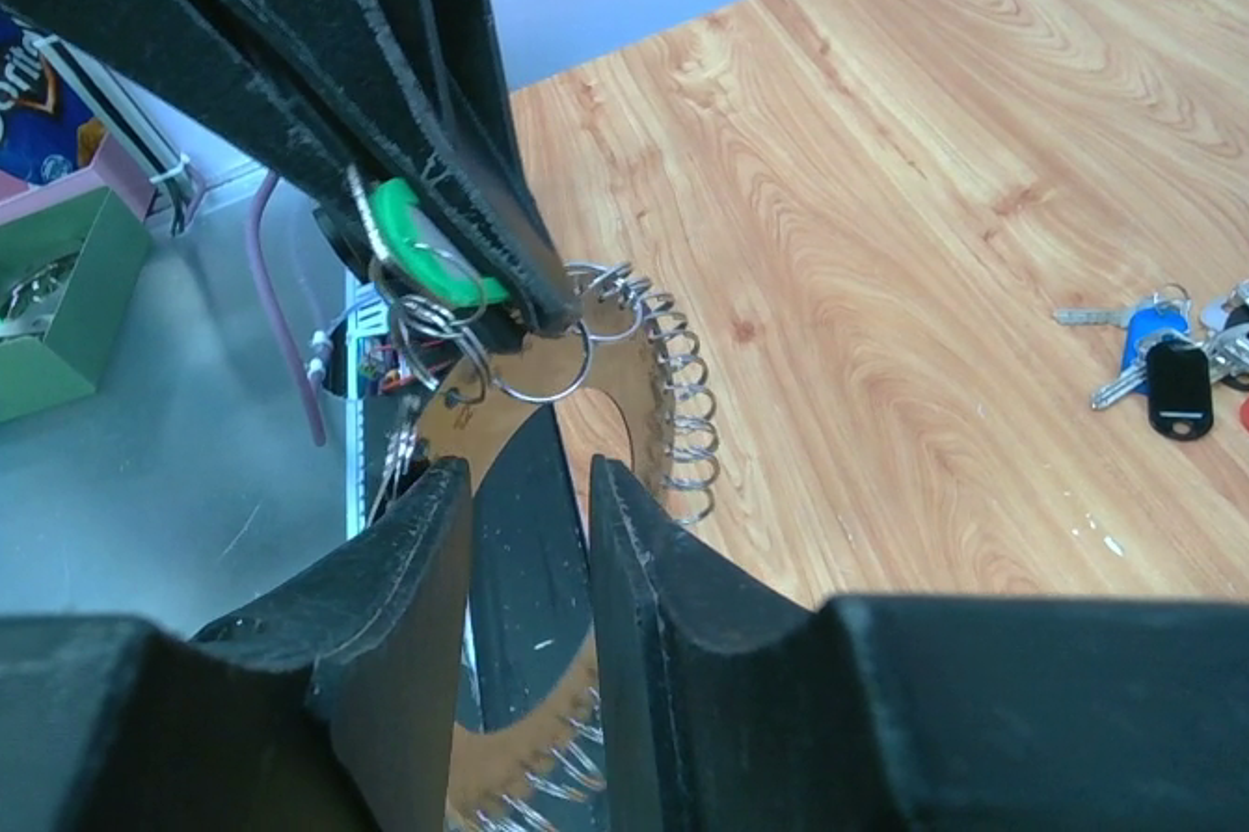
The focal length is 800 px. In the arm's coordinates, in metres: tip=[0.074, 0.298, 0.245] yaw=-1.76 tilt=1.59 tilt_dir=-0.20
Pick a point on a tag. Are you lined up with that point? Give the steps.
Tag: at (1179, 362)
Going straight down, the gripper lands at: (500, 477)
Error right in the image ≈ 0.235 m
Error up in the image ≈ 0.151 m
Image right, in the arm's axes = (cos(yaw), sin(yaw)) = (cos(-1.76), sin(-1.76)) = (-0.188, -0.982)
Image up, in the arm's axes = (-sin(yaw), cos(yaw)) = (0.982, -0.188)
Move = error right · image right + error up · image up = 0.235 · (-0.188, -0.982) + 0.151 · (0.982, -0.188) = (0.104, -0.259) m
New position = tip + move = (0.074, 0.298) + (0.104, -0.259) = (0.178, 0.039) m
Length of the move = √(0.104² + (-0.259)²) = 0.279 m
Lined up (within 0.02 m)? 0.279 ≥ 0.02, so no
